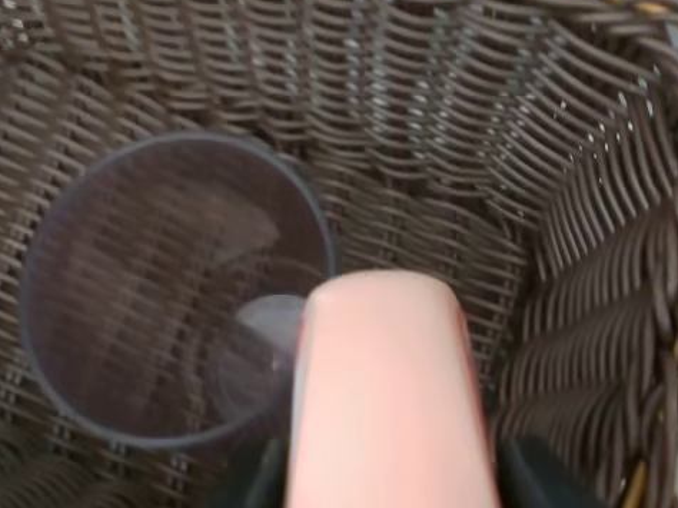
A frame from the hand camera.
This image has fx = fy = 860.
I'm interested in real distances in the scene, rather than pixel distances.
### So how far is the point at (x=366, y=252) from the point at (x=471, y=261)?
3.9 cm

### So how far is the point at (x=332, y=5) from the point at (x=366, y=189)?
7.3 cm

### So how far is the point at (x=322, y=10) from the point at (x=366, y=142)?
5.5 cm

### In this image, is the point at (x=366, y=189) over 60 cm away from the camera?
No

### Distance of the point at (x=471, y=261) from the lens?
32.2 cm

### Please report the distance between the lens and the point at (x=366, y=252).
32.4 cm

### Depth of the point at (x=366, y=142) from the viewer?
32.8 cm

